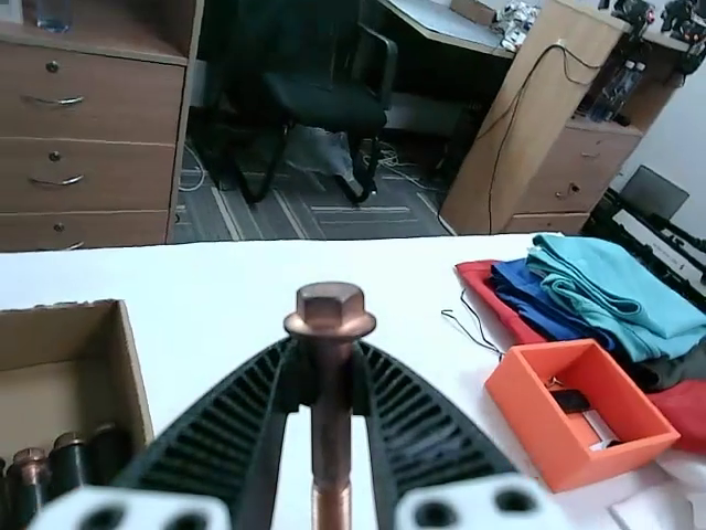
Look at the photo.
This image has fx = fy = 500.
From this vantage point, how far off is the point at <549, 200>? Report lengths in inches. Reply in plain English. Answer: The depth of the point at <549, 200> is 83.2 in.
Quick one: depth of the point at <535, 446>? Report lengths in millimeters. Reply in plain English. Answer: Measured from the camera, the point at <535, 446> is 396 mm away.
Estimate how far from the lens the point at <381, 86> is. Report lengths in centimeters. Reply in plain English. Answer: Looking through the camera, the point at <381, 86> is about 203.3 cm away.
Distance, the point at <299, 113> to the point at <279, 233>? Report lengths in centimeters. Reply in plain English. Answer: A straight line from the point at <299, 113> to the point at <279, 233> would be 43.3 cm long.
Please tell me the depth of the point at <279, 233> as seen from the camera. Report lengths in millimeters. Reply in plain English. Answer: Along the camera's viewing axis, the point at <279, 233> is 1833 mm out.
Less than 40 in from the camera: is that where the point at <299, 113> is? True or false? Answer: false
